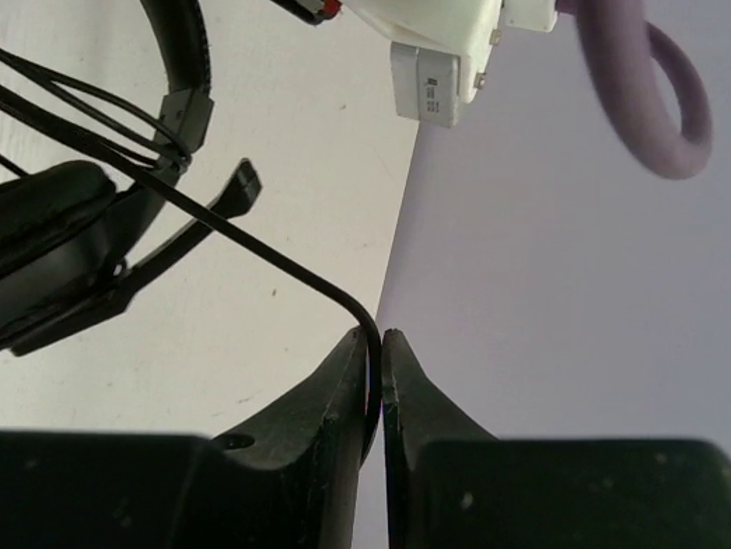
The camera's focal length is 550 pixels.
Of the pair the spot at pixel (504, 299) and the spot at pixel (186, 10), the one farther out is the spot at pixel (504, 299).
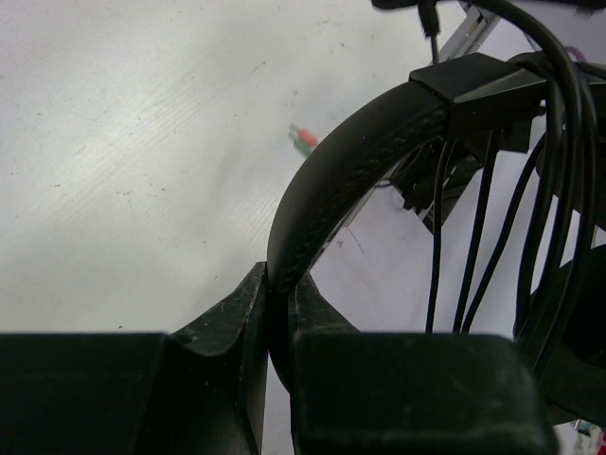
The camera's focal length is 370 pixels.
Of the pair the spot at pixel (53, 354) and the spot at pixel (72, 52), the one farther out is the spot at pixel (72, 52).
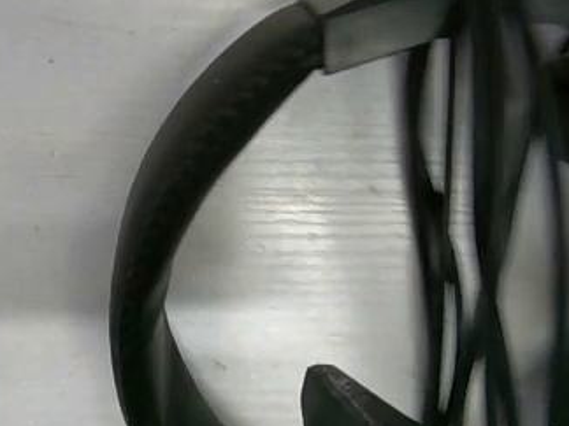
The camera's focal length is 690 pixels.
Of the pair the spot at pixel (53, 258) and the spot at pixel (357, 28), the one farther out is the spot at pixel (53, 258).
